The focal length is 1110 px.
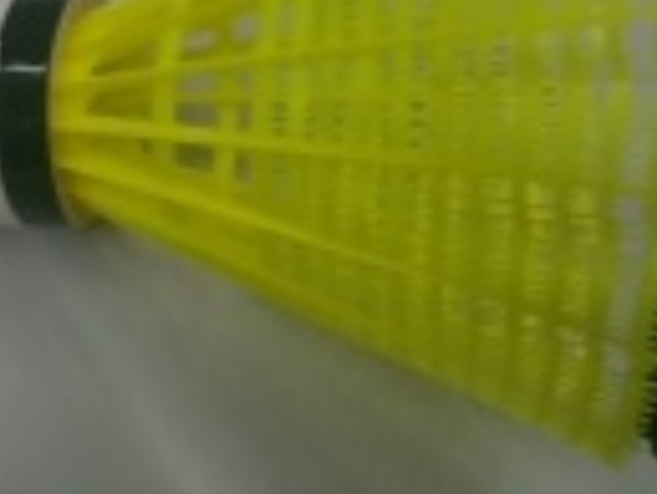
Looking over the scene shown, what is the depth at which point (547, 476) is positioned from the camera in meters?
0.131

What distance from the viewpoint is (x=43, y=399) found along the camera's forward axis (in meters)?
0.123

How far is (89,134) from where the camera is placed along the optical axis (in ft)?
0.345

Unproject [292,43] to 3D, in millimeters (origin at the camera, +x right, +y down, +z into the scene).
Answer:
(-3, -19, 101)

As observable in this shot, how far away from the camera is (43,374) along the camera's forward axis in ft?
0.406

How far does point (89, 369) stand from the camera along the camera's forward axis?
125 mm

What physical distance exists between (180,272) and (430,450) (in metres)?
0.035

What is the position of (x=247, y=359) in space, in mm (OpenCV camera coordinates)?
(-10, 13, 129)

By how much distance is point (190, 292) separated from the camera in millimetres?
130

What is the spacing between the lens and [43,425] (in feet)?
0.400

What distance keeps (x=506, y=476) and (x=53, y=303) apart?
0.181 feet

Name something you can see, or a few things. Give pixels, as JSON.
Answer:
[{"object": "yellow shuttlecock", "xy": [348, 155]}]

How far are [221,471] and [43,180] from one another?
0.130 feet

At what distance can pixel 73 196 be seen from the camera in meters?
0.109
